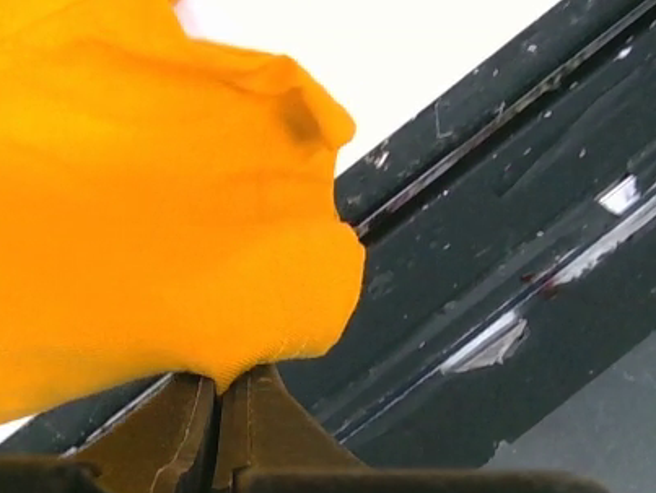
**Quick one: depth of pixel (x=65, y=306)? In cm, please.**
Close to 17.4 centimetres.

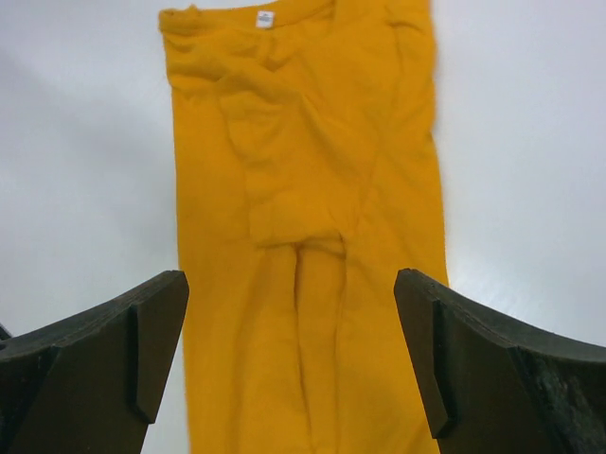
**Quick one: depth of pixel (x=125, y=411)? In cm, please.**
Close to 9.7 centimetres.

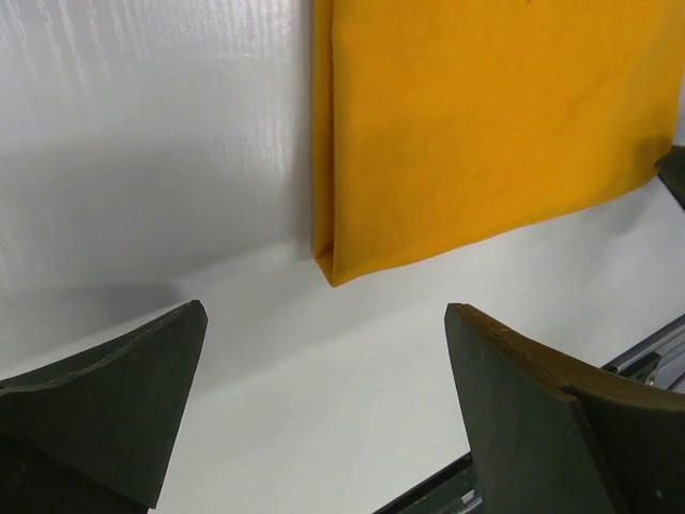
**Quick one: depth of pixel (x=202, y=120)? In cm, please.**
Close to 13.5 centimetres.

